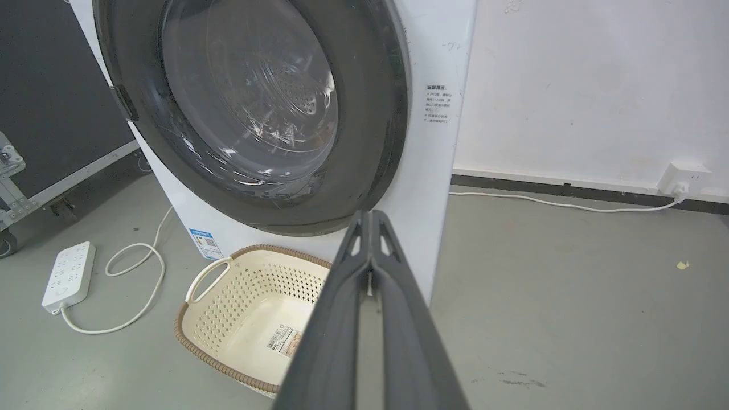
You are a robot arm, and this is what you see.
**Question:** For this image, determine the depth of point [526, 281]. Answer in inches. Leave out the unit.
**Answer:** 26.6

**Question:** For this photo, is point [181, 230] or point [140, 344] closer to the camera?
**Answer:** point [140, 344]

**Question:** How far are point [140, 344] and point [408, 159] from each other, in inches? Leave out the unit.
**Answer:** 28.0

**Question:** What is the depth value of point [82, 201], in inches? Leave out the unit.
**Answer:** 42.0

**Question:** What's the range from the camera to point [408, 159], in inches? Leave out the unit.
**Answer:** 15.7

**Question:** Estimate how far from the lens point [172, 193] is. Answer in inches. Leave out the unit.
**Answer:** 24.4

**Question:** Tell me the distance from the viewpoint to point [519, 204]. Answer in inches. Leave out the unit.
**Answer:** 35.6

